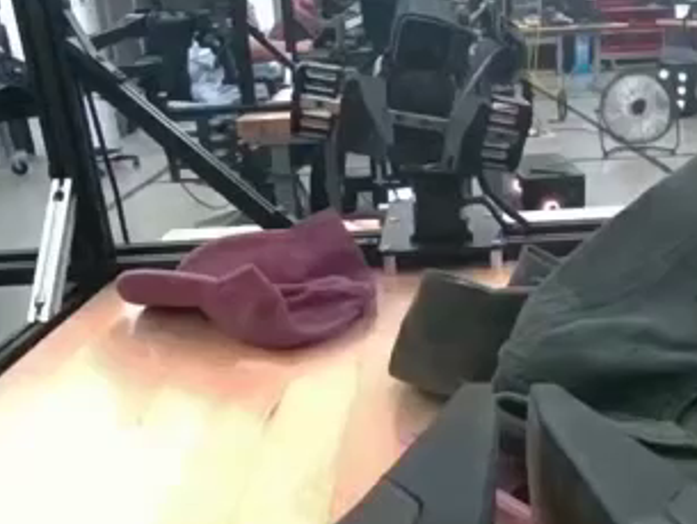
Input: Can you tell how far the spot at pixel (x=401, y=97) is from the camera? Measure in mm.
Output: 585 millimeters
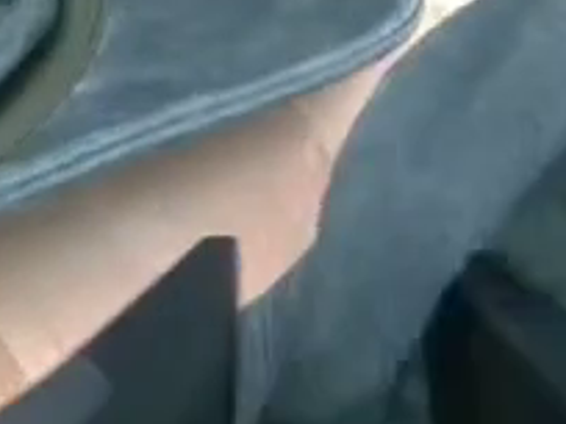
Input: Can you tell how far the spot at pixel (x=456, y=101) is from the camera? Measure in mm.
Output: 98 millimeters
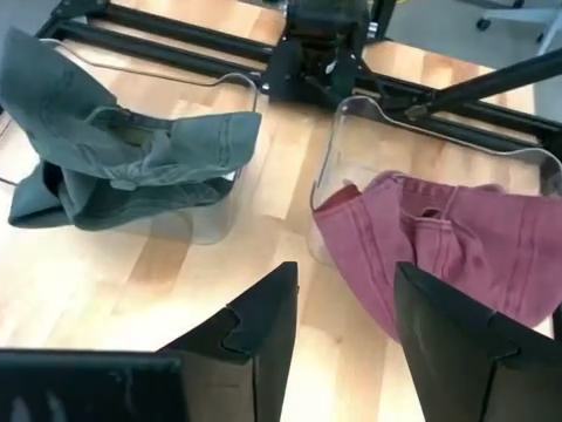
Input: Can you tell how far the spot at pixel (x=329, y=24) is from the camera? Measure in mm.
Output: 460 millimeters
